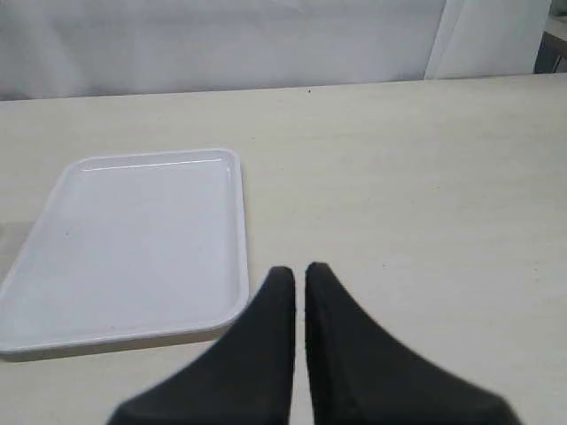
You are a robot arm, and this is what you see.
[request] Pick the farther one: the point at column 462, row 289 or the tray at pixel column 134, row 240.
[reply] the tray at pixel column 134, row 240
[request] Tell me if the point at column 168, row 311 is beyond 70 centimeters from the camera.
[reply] no
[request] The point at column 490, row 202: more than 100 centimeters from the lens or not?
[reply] no
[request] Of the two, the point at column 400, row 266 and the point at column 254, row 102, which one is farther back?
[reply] the point at column 254, row 102
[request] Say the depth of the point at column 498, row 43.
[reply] 70.6 centimeters
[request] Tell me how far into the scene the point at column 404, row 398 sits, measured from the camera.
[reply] 5.6 centimeters
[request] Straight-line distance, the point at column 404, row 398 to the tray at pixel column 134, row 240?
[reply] 38.6 centimeters
